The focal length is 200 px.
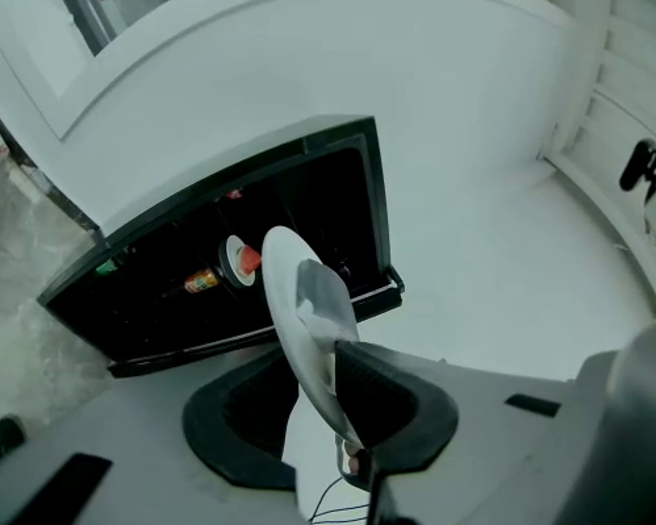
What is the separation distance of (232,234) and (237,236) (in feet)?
0.055

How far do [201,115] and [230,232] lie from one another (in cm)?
34.9

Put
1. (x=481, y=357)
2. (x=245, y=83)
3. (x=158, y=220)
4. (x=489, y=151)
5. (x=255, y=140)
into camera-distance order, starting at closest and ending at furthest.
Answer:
1. (x=158, y=220)
2. (x=245, y=83)
3. (x=255, y=140)
4. (x=481, y=357)
5. (x=489, y=151)

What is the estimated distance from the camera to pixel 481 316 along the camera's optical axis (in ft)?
2.304

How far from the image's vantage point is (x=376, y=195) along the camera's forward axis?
32.2 centimetres

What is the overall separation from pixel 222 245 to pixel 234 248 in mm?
41

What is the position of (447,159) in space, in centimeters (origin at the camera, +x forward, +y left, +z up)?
(77.5, -55.6, 46.0)

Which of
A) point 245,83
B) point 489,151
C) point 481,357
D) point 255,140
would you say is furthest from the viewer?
point 489,151

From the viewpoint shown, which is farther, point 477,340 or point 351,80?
point 477,340

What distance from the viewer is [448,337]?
69.8 centimetres

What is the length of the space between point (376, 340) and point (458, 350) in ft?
1.058

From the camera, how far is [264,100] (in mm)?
423

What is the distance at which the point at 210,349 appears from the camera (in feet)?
1.515

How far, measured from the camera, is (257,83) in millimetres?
384

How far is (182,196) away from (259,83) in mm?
402

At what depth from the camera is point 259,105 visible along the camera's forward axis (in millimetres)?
429

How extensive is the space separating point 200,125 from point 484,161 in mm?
1272

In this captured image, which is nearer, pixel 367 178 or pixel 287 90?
pixel 367 178

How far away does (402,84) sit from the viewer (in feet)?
1.589

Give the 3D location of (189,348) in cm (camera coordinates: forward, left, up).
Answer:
(46.9, 38.6, -25.0)

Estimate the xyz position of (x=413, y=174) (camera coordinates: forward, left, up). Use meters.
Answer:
(0.790, -0.378, 0.380)

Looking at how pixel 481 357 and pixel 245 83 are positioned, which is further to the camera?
pixel 481 357

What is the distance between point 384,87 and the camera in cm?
48.3
